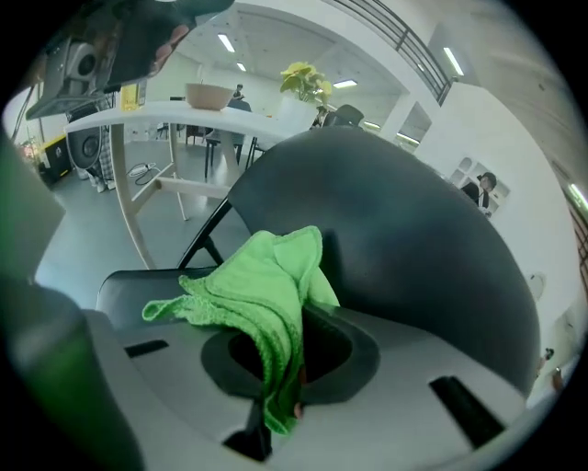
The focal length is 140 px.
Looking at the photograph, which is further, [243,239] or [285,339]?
[243,239]

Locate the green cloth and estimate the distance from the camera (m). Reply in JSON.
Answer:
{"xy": [262, 290], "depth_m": 0.097}

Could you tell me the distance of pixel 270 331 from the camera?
0.306 feet

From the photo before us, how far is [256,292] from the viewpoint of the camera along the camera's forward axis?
0.096 m

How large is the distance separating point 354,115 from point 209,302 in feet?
5.504

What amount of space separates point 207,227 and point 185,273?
151 millimetres

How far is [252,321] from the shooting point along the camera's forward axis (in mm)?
92

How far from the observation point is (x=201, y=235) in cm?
26.9

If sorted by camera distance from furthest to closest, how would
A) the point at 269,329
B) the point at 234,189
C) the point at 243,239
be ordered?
the point at 243,239 → the point at 234,189 → the point at 269,329

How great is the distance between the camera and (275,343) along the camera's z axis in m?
0.094

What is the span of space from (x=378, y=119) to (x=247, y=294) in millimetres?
6987

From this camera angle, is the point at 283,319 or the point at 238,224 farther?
the point at 238,224

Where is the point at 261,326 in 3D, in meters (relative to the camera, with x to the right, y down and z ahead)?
(-0.024, 0.071, 0.092)

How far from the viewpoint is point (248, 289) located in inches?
3.79

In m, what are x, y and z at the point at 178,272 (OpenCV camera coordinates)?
(-0.290, 0.100, 0.284)

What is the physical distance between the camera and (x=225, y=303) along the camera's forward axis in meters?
0.095

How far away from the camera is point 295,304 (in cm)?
9.8

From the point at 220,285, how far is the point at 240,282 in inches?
0.69
